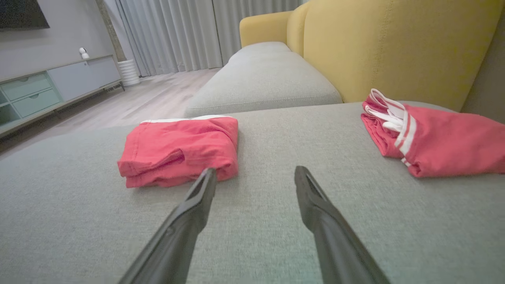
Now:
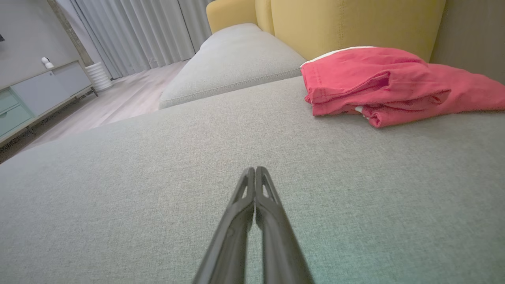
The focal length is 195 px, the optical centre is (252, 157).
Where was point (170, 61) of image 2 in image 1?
[197, 67]
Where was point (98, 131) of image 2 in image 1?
[126, 132]
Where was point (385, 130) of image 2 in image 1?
[424, 181]
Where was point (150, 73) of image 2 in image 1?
[177, 76]
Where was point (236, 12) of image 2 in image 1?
[268, 30]
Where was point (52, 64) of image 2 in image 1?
[88, 55]
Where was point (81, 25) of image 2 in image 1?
[120, 23]
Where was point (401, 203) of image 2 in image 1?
[441, 269]
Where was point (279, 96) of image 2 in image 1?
[311, 125]
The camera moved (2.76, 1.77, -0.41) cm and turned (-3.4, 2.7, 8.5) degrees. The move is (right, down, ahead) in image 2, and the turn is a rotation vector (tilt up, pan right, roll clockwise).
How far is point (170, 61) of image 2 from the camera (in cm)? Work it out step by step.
Same point in image 1: (197, 67)
Lens distortion: small
Corrected for the turn = (197, 67) rotated by (3.4, -2.7, -8.5) degrees = (171, 61)
Disparity in x = 171 − 170 = 1 px, too small to triangulate
Estimated depth ≈ 356.4 cm
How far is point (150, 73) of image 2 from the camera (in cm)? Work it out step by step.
Same point in image 1: (177, 76)
Lens distortion: small
Corrected for the turn = (177, 76) rotated by (3.4, -2.7, -8.5) degrees = (152, 74)
Disparity in x = 152 − 150 = 2 px, too small to triangulate
Estimated depth ≈ 331.0 cm
